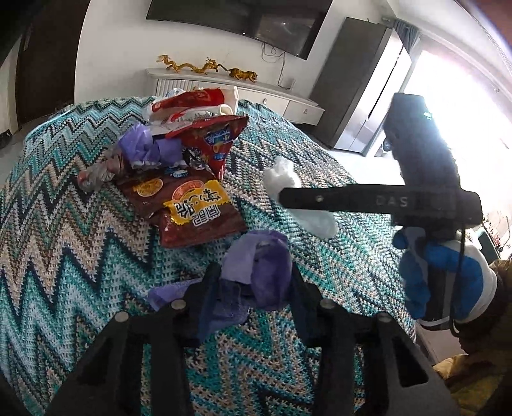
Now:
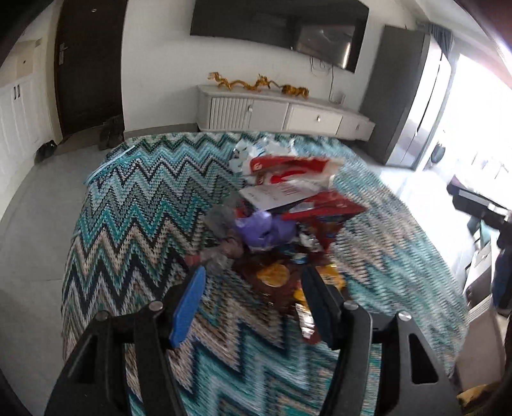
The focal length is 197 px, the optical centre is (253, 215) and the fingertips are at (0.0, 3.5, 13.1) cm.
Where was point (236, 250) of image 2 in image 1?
[117, 165]
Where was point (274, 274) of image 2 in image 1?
[149, 186]
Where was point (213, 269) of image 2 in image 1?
[95, 183]
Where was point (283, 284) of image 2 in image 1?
[154, 194]
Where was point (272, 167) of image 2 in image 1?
[175, 107]
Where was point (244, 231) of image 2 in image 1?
[123, 142]
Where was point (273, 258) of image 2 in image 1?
[153, 174]
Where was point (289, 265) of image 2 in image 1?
[166, 179]
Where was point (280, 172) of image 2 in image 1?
[180, 110]
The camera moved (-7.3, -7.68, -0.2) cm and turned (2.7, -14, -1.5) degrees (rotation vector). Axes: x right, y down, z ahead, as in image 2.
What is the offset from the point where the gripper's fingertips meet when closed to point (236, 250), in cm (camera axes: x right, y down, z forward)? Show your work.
Same point in image 1: (117, 165)
Lens distortion: too large to triangulate
Depth ≈ 18.3 cm
Right of the camera = (x - centre x) × depth / focal length = (236 - 253) × 18.3 / 197 = -1.6 cm
Down from the camera = (y - centre y) × depth / focal length = (250 - 215) × 18.3 / 197 = 3.3 cm
Offset = (right, down, depth) - fingertips = (-1.6, 3.3, 18.3) - (0.0, 3.5, 13.1) = (-1.6, -0.2, 5.2) cm
Would the fingertips close on that exact spot? no
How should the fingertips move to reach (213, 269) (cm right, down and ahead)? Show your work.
Same point in image 1: (95, 183)
Lens distortion: too large to triangulate
Depth ≈ 17.7 cm
Right of the camera ≈ -3.7 cm
Down from the camera ≈ 5.1 cm
Offset = (right, down, depth) - fingertips = (-3.7, 5.1, 17.7) - (0.0, 3.5, 13.1) = (-3.7, 1.6, 4.6) cm
Would the fingertips close on that exact spot? no
